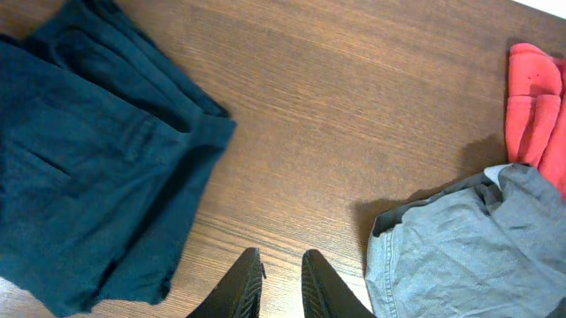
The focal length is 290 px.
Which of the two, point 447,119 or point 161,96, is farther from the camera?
point 447,119

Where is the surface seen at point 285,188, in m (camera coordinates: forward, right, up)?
(0.348, 0.006, -0.037)

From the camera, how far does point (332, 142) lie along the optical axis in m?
0.357

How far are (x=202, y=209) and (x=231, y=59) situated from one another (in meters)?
0.185

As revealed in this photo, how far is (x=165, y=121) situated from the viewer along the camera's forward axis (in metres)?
0.338

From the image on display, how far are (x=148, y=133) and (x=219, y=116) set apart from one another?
0.280 feet

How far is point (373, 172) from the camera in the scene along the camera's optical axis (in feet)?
1.179

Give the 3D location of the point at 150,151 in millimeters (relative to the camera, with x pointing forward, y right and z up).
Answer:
(333, -151, 8)

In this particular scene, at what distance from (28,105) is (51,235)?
14.9 cm

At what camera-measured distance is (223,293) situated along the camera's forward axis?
0.207 feet

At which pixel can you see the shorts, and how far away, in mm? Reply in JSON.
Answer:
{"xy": [88, 168], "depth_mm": 325}

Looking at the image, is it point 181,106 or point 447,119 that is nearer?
point 181,106

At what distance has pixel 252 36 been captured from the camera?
0.355 m

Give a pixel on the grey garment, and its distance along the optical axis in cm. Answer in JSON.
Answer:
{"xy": [460, 247], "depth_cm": 35.8}

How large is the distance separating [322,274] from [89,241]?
33.9cm

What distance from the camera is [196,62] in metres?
0.347

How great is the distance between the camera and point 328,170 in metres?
0.354

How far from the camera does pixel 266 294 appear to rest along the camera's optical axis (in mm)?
338
